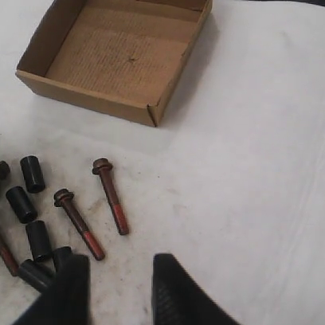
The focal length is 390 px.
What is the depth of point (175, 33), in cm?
41.5
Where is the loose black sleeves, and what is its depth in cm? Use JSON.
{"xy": [32, 172], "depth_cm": 38.0}
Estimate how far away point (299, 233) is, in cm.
31.3
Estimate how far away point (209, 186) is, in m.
0.345
